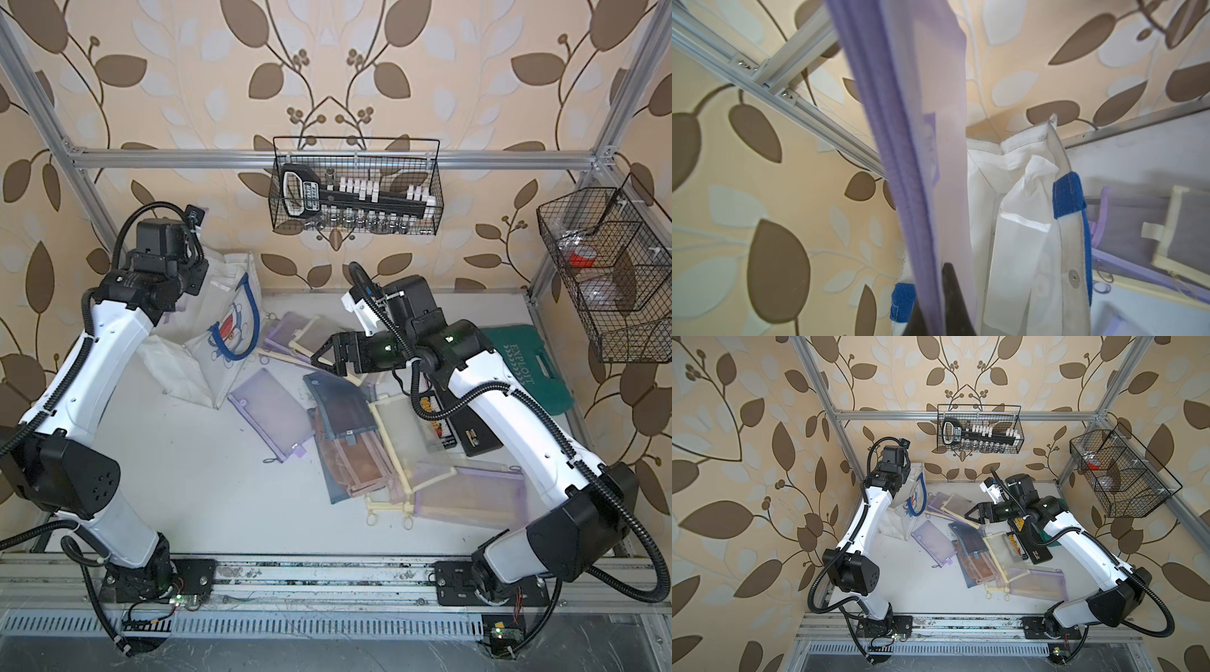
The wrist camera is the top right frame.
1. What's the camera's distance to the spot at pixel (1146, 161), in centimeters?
34.6 cm.
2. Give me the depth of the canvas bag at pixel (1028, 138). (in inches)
9.3 in.
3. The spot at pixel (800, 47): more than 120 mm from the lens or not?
Yes.
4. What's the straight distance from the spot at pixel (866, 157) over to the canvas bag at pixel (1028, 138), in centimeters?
38.4 cm.
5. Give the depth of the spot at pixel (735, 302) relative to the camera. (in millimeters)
245 mm.
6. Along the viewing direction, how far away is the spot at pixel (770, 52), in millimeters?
291 mm.
